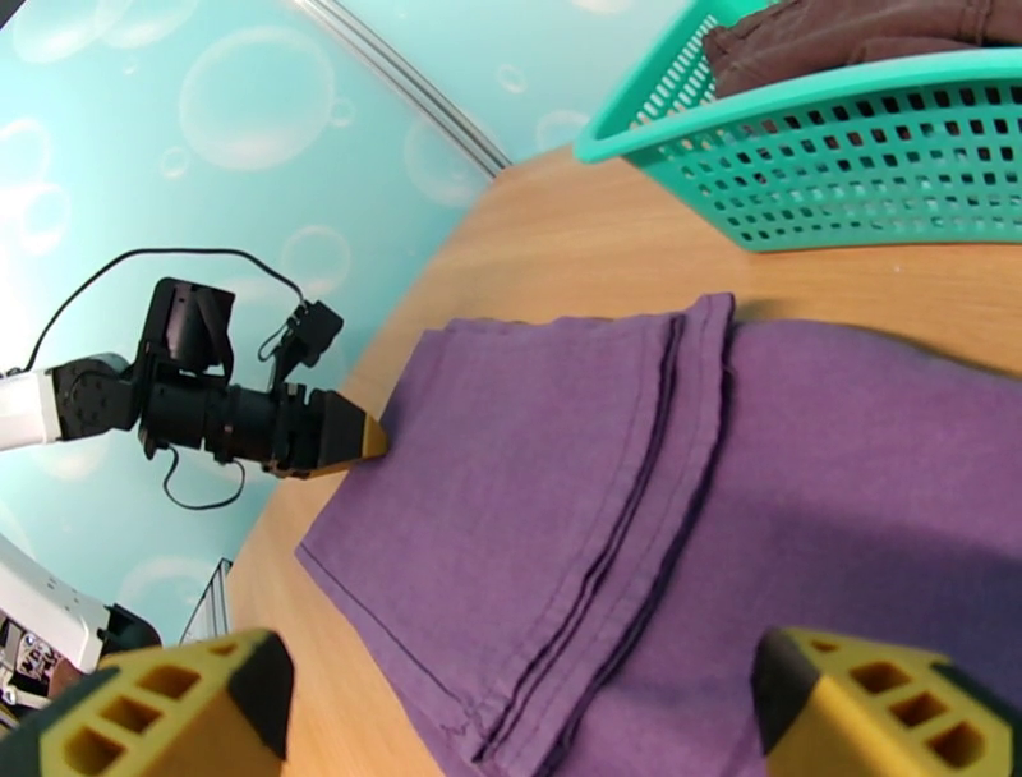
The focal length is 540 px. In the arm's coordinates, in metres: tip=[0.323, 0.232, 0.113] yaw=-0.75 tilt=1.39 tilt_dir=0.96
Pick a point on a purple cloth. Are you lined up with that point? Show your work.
Purple cloth: at (569, 553)
Going straight down, the gripper lands at: (718, 732)
Gap right in the picture ≈ -0.050 m
Gap up in the picture ≈ 0.093 m
Picture right, in the arm's axes = (cos(yaw), sin(yaw)) = (cos(-0.75), sin(-0.75)) = (0.732, -0.682)
Picture up, in the arm's axes = (-sin(yaw), cos(yaw)) = (0.682, 0.732)
Move = gap right × picture right + gap up × picture up = -0.050 × (0.732, -0.682) + 0.093 × (0.682, 0.732) = (0.027, 0.102) m
Goal = tip + move = (0.323, 0.232) + (0.027, 0.102) = (0.350, 0.334) m
Distance to move = √(0.027² + 0.102²) = 0.106 m
Lined up (within 0.02 m)? 0.106 ≥ 0.02, so no
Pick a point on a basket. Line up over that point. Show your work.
Basket: at (899, 150)
Going straight down, the gripper lands at: (718, 732)
Gap right in the picture ≈ 0.152 m
Gap up in the picture ≈ 0.126 m
Picture right, in the arm's axes = (cos(yaw), sin(yaw)) = (cos(-0.75), sin(-0.75)) = (0.732, -0.682)
Picture up, in the arm's axes = (-sin(yaw), cos(yaw)) = (0.682, 0.732)
Move = gap right × picture right + gap up × picture up = 0.152 × (0.732, -0.682) + 0.126 × (0.682, 0.732) = (0.197, -0.011) m
Goal = tip + move = (0.323, 0.232) + (0.197, -0.011) = (0.520, 0.221) m
Distance to move = √(0.197² + (-0.011)²) = 0.197 m
Already lined up (within 0.02 m)? 0.197 ≥ 0.02, so no
